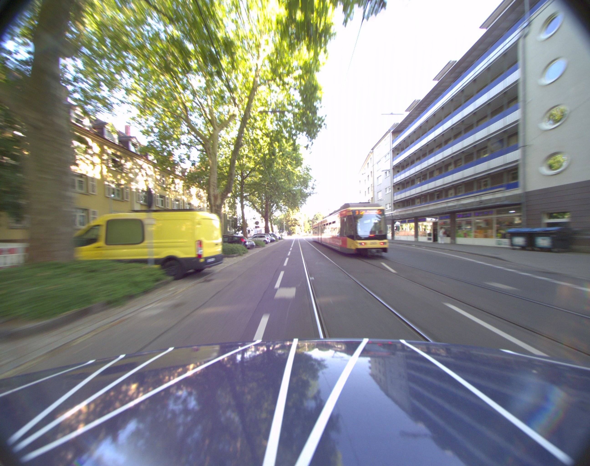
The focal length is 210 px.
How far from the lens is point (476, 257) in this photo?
1188 centimetres

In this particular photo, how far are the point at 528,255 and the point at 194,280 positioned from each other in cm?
1724

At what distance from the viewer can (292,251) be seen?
18.5 m

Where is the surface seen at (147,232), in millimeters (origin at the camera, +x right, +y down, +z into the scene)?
(-4661, -80, 6490)

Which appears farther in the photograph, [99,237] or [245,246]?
[245,246]

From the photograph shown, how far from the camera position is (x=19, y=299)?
3.89 metres

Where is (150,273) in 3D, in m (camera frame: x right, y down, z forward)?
(-4.48, 1.17, 6.35)

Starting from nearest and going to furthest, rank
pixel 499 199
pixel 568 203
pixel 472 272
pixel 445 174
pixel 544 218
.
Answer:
pixel 472 272, pixel 568 203, pixel 544 218, pixel 499 199, pixel 445 174

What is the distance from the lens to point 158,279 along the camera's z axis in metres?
6.49

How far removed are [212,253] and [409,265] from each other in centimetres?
868

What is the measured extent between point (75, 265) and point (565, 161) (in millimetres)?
22344

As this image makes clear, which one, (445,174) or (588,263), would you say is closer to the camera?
(588,263)

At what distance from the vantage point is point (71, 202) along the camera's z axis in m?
5.27

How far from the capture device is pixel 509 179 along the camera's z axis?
16.8m

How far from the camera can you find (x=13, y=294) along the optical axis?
3.95m

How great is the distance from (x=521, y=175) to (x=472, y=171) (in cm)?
672

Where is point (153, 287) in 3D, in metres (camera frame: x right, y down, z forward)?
(-4.29, 1.55, 6.22)

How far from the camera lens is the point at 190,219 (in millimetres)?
7252

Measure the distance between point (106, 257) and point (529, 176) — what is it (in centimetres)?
2338

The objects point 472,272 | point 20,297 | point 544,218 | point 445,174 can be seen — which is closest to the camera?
point 20,297

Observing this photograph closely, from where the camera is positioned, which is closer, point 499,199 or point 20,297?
point 20,297

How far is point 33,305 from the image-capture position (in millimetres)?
3648

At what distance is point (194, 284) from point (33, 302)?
3890mm
